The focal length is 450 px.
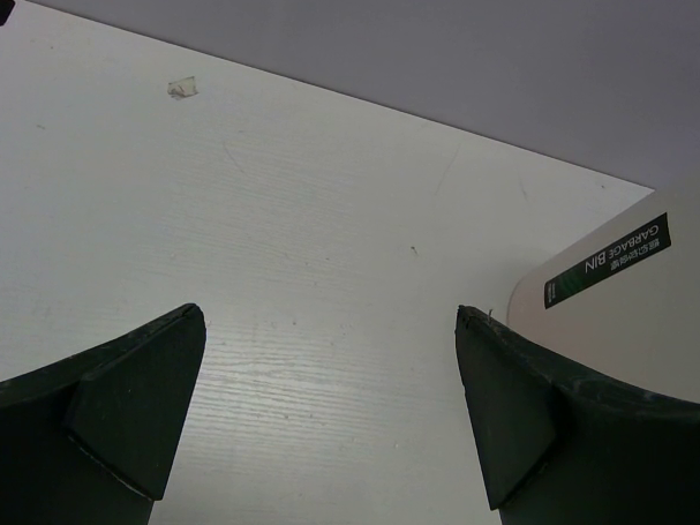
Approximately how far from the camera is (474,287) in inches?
17.56

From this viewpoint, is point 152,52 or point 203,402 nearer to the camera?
point 203,402

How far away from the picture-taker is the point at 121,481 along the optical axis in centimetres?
9.5

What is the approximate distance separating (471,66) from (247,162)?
24.0 centimetres

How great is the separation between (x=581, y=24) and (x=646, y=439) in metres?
0.453

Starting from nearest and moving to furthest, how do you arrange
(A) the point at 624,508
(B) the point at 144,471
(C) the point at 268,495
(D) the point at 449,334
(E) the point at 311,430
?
(A) the point at 624,508, (B) the point at 144,471, (C) the point at 268,495, (E) the point at 311,430, (D) the point at 449,334

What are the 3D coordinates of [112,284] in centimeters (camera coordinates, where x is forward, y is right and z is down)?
(33.6, -17.9, 1.7)

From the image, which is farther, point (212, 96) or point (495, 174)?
point (495, 174)

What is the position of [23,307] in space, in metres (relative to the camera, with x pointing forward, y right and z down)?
(0.311, -0.229, 0.032)

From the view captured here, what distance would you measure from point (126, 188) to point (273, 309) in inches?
6.20

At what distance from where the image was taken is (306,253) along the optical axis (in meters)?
0.400

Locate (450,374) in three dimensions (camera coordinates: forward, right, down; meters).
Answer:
(0.401, 0.089, 0.099)

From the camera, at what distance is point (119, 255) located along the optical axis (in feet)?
1.137

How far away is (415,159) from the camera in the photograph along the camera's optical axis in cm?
48.6

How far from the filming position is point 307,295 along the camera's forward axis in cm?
38.5

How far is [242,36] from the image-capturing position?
0.431 m

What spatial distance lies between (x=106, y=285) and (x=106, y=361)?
10.83 inches

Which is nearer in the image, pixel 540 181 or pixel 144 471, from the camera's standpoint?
pixel 144 471

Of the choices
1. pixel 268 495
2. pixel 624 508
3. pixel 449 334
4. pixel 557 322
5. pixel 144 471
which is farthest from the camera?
pixel 449 334

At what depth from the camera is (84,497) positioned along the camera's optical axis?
0.081 metres

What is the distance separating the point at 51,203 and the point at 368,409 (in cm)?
29.6

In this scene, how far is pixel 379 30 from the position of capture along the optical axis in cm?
41.9

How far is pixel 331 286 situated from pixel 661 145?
43.9 centimetres
